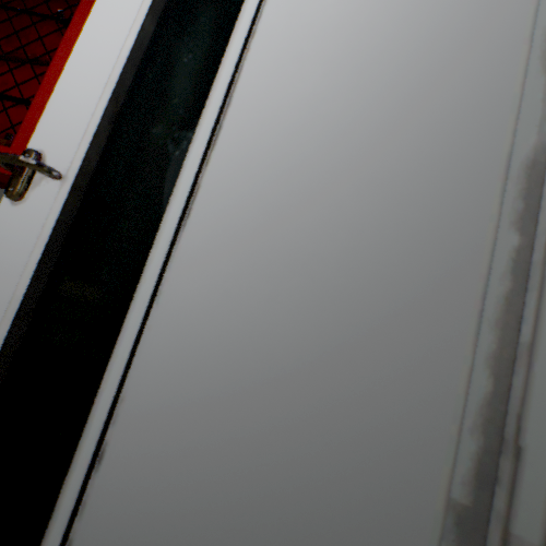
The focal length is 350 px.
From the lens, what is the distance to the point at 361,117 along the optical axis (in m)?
0.57

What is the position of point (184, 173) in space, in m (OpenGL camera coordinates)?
(-0.16, 0.18, -0.64)

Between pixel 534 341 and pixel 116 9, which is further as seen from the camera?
pixel 116 9

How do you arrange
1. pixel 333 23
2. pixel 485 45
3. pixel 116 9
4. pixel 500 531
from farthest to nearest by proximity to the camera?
1. pixel 116 9
2. pixel 333 23
3. pixel 485 45
4. pixel 500 531

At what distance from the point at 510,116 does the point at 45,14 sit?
6.88 ft

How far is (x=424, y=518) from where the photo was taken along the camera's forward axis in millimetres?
405

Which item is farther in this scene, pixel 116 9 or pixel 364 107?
pixel 116 9

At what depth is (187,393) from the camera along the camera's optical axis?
0.54m

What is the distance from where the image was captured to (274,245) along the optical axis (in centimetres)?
56

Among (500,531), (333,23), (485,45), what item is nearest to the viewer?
(500,531)

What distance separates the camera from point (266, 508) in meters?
0.46

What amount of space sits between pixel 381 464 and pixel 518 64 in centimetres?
60

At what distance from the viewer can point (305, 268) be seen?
53 cm

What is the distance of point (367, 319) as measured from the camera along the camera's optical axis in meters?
0.48

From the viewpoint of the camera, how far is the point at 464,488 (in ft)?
1.51

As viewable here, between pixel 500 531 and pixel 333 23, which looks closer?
pixel 500 531

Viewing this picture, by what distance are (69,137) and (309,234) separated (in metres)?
0.62

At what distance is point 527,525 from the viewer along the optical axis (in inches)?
16.5

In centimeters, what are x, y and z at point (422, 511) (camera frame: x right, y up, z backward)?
(18, -28, -41)

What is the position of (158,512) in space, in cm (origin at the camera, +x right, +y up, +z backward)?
(-16, -34, -51)

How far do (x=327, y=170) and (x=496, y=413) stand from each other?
0.43 m

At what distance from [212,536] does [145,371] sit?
0.25 m

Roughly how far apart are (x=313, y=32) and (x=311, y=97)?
147mm
